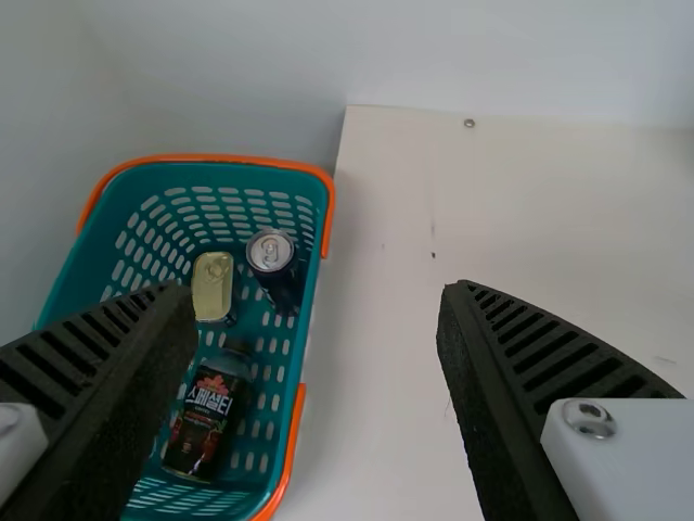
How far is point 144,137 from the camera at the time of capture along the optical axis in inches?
26.32

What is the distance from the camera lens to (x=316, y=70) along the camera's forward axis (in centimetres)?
54.8

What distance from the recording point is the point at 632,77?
50.0cm

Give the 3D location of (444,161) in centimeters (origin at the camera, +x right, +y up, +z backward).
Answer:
(12.5, 11.9, -54.4)

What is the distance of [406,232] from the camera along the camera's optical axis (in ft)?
1.635

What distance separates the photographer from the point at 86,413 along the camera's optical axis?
72 millimetres

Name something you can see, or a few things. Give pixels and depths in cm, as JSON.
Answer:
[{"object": "basket", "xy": [309, 272], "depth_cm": 40.6}, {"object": "coffee bottle", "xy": [210, 416], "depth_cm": 47.9}]

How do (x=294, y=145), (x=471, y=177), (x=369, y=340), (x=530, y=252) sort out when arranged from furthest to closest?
1. (x=294, y=145)
2. (x=471, y=177)
3. (x=530, y=252)
4. (x=369, y=340)

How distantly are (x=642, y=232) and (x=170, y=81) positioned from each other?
25.13 inches

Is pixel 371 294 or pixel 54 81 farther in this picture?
pixel 54 81

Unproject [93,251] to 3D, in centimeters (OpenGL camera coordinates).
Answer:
(-27.0, 0.3, -44.8)

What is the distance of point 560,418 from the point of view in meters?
0.065

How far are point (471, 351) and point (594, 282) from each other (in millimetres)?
442

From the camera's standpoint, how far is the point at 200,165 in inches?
20.02

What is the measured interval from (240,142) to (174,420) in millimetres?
422

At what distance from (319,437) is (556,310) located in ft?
0.912

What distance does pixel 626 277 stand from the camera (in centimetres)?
46.1

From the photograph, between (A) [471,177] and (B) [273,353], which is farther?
(B) [273,353]
